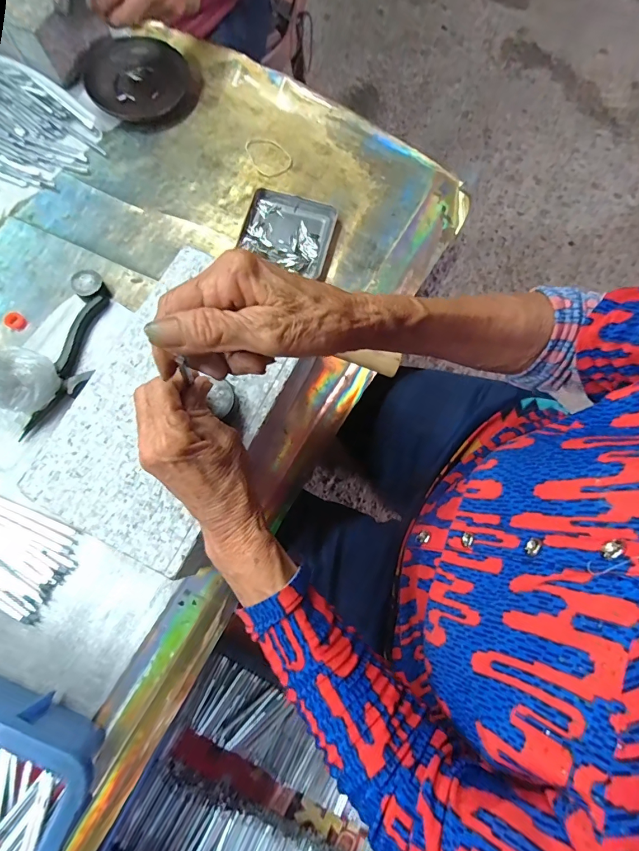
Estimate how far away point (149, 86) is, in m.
0.495
